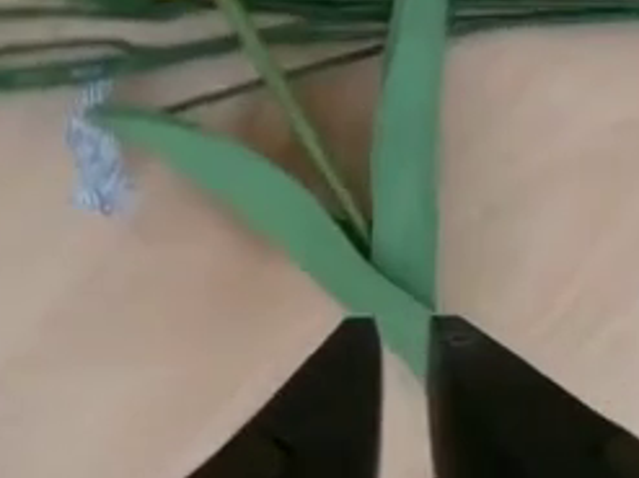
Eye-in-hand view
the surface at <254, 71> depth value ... 19.6 cm
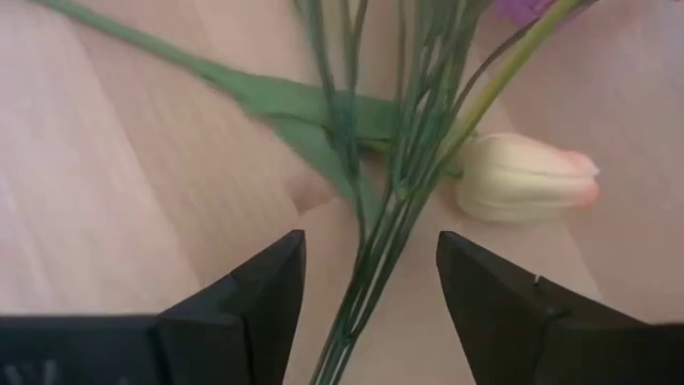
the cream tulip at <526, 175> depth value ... 11.7 cm
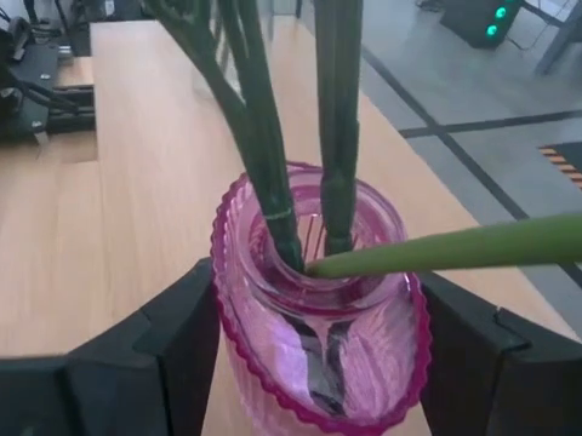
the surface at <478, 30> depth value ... 276.9 cm
